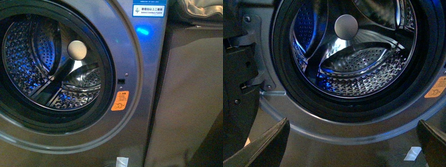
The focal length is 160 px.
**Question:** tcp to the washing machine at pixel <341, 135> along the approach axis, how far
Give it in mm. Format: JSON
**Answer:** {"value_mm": 262}

